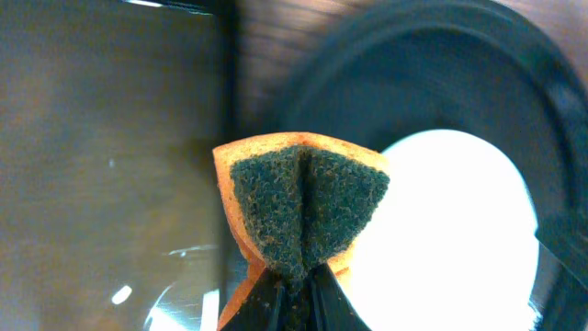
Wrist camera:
| depth at the surface at (143,173) (cm) | 17.2 |
| depth at the surface at (380,311) (cm) | 21.8 |
| depth at the surface at (132,97) (cm) | 16.8 |
